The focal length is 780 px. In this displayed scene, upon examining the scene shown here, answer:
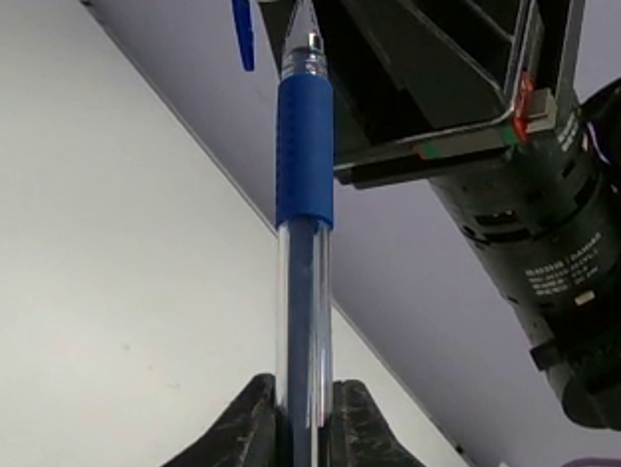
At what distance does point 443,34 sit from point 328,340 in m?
0.090

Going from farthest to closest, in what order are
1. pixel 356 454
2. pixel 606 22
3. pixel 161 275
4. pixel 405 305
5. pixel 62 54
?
pixel 405 305, pixel 62 54, pixel 606 22, pixel 161 275, pixel 356 454

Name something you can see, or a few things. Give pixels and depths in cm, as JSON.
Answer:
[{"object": "pen", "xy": [304, 277], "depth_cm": 12.7}]

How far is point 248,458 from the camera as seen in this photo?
9.9cm

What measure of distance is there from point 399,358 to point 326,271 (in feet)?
2.406

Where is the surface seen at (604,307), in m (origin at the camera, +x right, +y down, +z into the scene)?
(0.113, 0.028, 0.293)

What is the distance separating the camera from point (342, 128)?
207mm

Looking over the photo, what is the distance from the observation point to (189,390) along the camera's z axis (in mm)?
542

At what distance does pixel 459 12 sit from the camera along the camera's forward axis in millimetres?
196

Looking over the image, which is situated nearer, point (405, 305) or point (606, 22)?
point (606, 22)

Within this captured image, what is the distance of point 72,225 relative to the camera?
58.5cm

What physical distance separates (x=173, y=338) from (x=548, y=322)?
1.107 ft

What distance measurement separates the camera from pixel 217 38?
894 mm

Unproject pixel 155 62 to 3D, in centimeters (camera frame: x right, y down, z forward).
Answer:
(-17.9, -19.7, 93.2)

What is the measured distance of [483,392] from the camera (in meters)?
0.812

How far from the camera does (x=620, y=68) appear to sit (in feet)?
2.343

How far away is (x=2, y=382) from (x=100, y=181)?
0.833 feet
